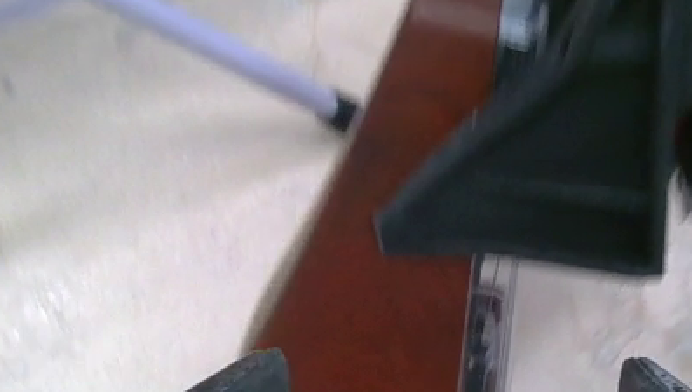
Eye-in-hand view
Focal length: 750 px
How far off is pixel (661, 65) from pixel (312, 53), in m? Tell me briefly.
~0.270 m
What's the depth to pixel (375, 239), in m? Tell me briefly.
Roughly 0.229 m from the viewpoint.
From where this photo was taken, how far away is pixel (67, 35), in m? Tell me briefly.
Around 0.413 m.
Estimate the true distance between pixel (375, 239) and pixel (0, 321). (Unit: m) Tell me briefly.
Approximately 0.215 m.
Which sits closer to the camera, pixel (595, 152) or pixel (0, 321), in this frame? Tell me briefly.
Pretty sure it's pixel (595, 152).
